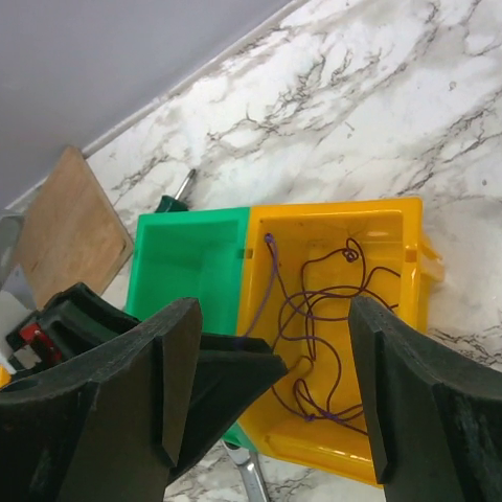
Where's the small silver wrench relative to the claw, left or right?
Left
how far till the fingertips are even with the screwdriver
Give it in centimetres. No need to be exact. Say it as you would aloud.
Twenty-three centimetres
Work out how far the small silver wrench is from the camera's viewpoint. Give it in centimetres. No need to be exact. Say it as you would aloud.
Thirty-four centimetres
Is the screwdriver on the left or right of the gripper as seen in the photo?
Left
